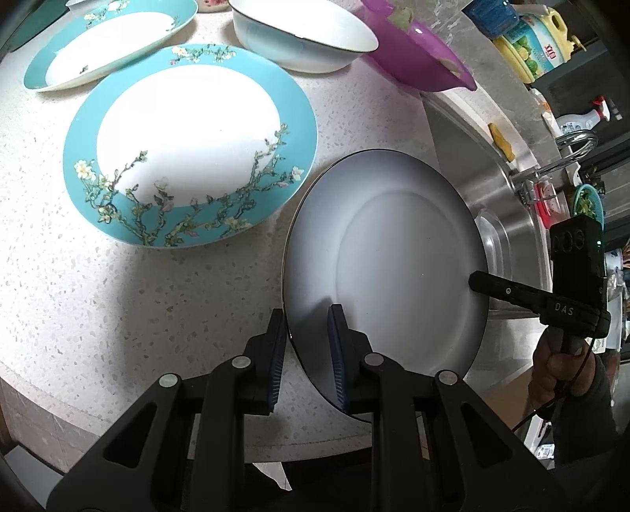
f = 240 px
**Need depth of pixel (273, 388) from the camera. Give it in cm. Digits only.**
7.4

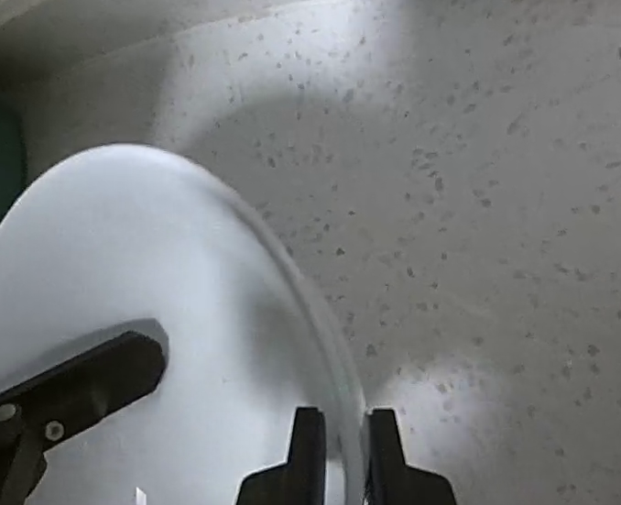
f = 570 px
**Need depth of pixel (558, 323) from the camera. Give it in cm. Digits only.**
12.9

